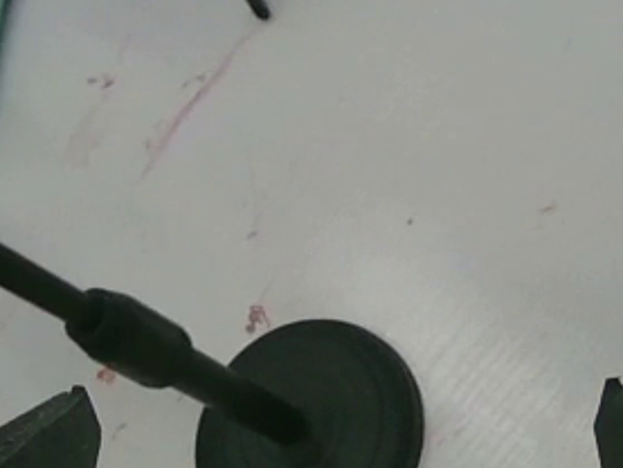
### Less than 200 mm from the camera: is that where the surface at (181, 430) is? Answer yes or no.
No.

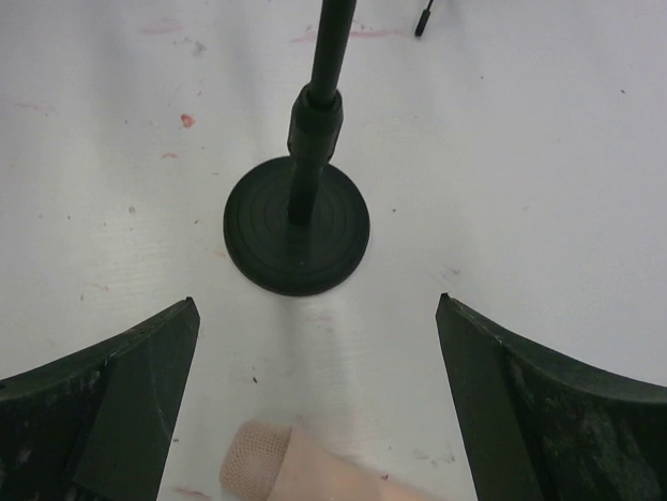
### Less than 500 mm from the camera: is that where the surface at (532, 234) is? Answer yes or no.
Yes.

